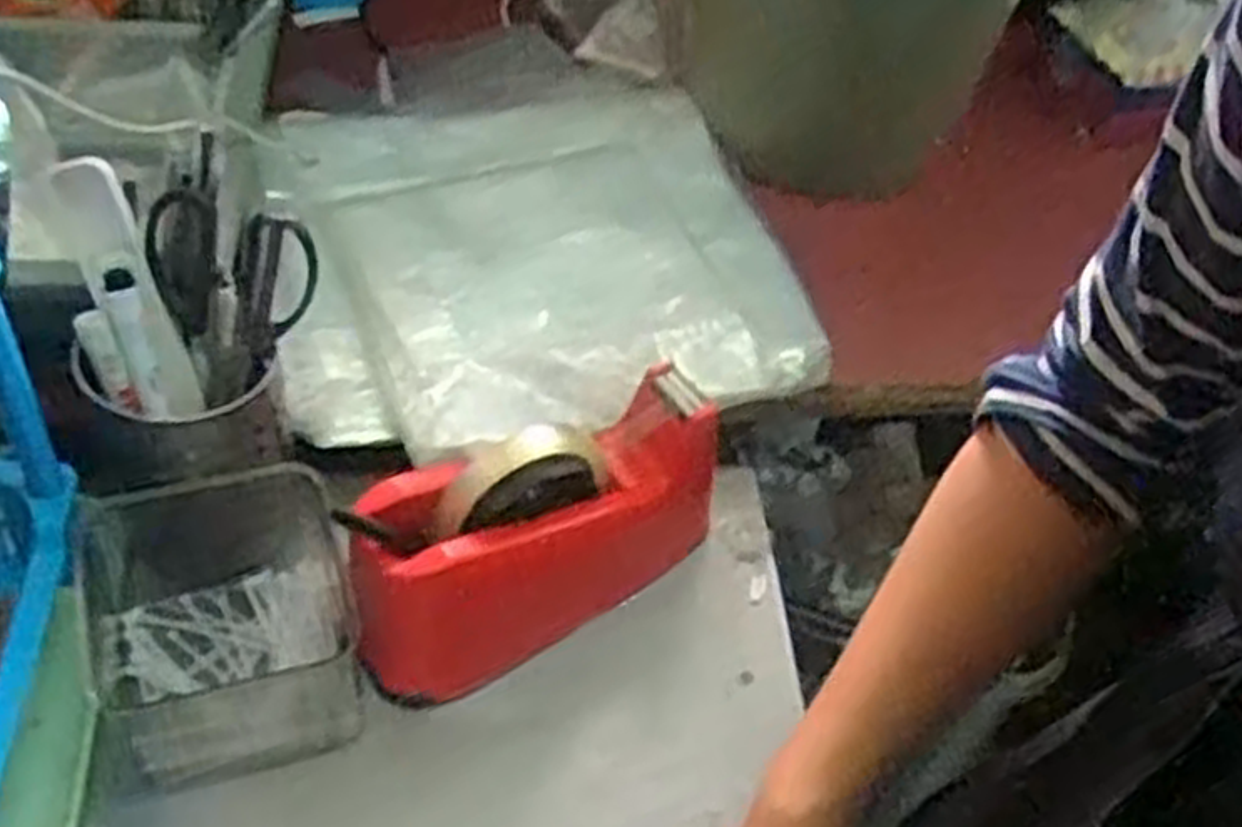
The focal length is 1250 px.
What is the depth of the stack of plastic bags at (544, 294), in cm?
78.0
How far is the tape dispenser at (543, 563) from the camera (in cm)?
63.3
